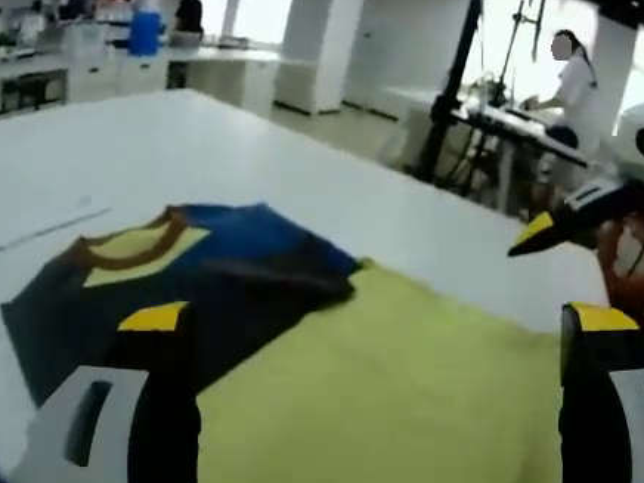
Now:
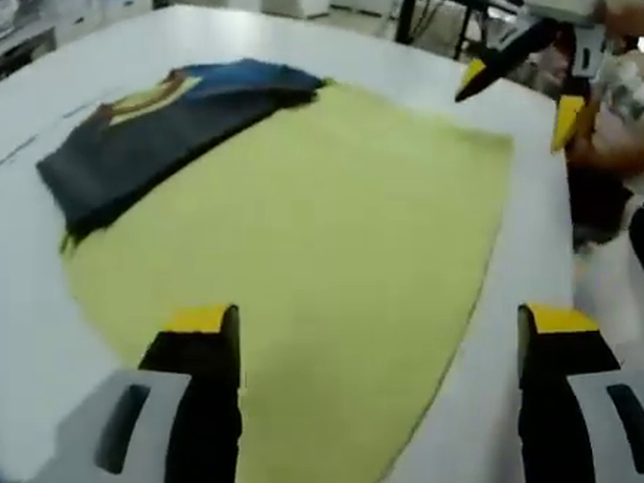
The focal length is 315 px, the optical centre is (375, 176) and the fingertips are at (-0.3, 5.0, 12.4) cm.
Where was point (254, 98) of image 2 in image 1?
[276, 292]
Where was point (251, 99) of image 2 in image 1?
[272, 293]
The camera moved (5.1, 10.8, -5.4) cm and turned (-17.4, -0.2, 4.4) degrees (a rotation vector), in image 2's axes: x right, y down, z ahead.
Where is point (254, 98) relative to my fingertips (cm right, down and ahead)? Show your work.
Same point in image 1: (276, 292)
Lens distortion: too large to triangulate
Depth ≈ 31.3 cm
Right of the camera ≈ -13.0 cm
Down from the camera ≈ -8.4 cm
From the fingertips = (right, down, depth) − fingertips = (-13.0, -8.4, 31.3) − (-0.3, 5.0, 12.4) = (-12.7, -13.4, 18.9) cm
Between the fingers? no
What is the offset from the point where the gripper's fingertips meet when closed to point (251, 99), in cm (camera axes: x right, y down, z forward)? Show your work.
Same point in image 1: (272, 293)
Lens distortion: too large to triangulate
Depth ≈ 31.1 cm
Right of the camera ≈ -13.2 cm
Down from the camera ≈ -8.2 cm
From the fingertips = (right, down, depth) − fingertips = (-13.2, -8.2, 31.1) − (-0.3, 5.0, 12.4) = (-12.9, -13.2, 18.7) cm
Between the fingers? no
